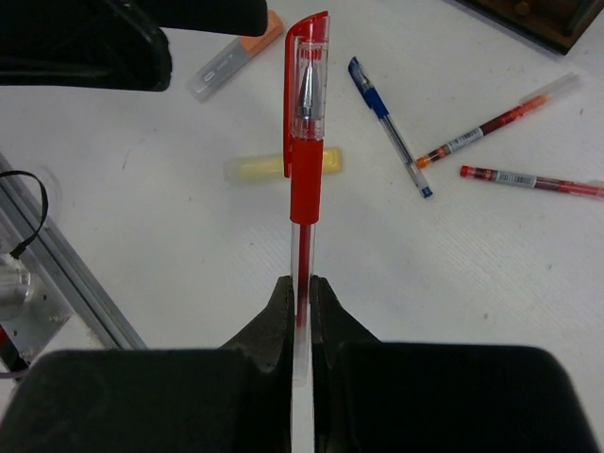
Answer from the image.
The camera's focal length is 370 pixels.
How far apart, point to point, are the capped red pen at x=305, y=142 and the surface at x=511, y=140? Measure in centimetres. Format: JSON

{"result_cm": 26.5}

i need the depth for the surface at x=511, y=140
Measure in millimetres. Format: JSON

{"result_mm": 313}

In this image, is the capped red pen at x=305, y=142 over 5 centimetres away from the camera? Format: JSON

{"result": true}

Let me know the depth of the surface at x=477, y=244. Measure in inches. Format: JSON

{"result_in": 12.4}

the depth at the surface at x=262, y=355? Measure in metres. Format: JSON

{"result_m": 0.074}

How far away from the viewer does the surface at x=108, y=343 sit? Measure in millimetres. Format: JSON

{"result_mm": 407}

